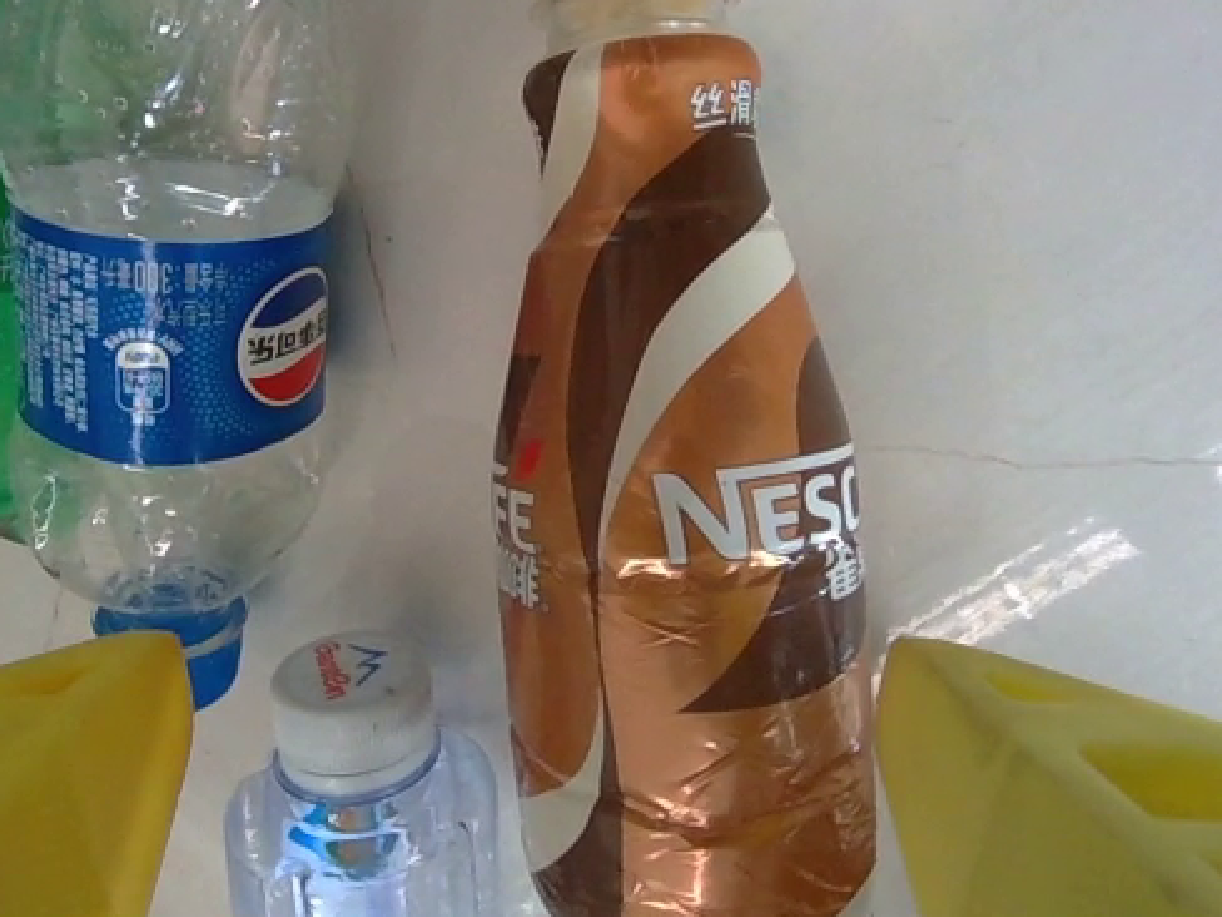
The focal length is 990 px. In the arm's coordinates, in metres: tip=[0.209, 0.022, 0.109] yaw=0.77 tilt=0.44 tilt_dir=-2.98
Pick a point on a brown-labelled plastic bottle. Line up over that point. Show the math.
Brown-labelled plastic bottle: at (687, 487)
Where the gripper would land: (628, 550)
Error right in the picture ≈ 0.006 m
Error up in the picture ≈ 0.008 m
Picture right, in the arm's axes = (cos(yaw), sin(yaw)) = (cos(0.77), sin(0.77)) = (0.718, 0.696)
Picture up, in the arm's axes = (-sin(yaw), cos(yaw)) = (-0.696, 0.718)
Move = error right × picture right + error up × picture up = 0.006 × (0.718, 0.696) + 0.008 × (-0.696, 0.718) = (-0.001, 0.010) m
Target = tip + move = (0.209, 0.022) + (-0.001, 0.010) = (0.208, 0.032) m
Length of the move = √((-0.001)² + 0.010²) = 0.010 m
Lined up already (within 0.02 m)? 0.010 < 0.02, so yes
